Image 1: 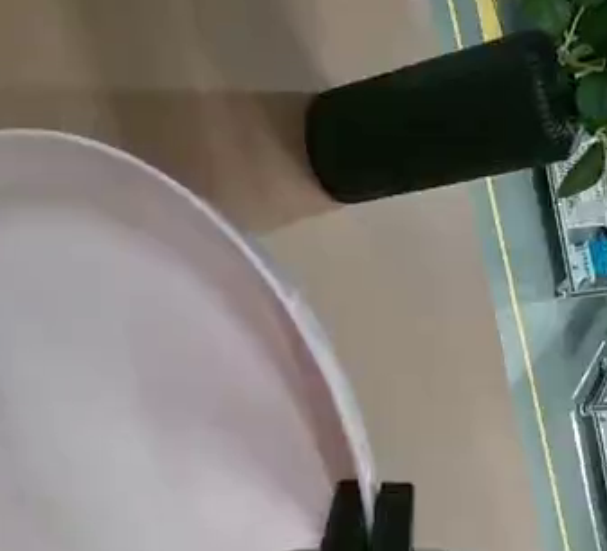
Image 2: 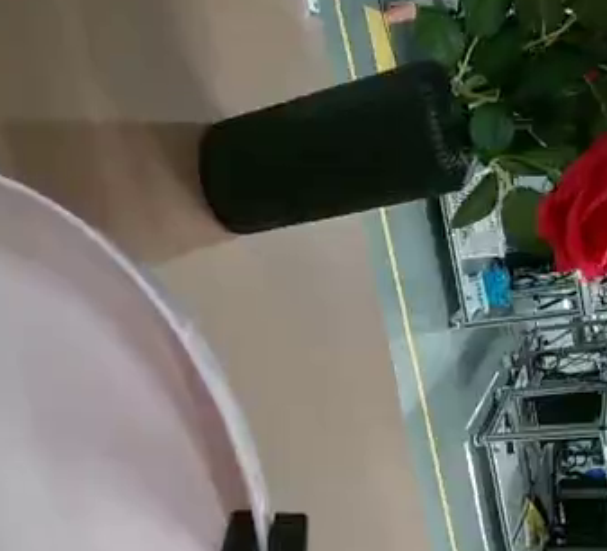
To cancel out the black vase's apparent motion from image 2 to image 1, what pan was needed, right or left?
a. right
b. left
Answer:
a
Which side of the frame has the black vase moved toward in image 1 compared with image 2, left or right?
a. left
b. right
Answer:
b
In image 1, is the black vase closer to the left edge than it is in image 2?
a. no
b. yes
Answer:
a
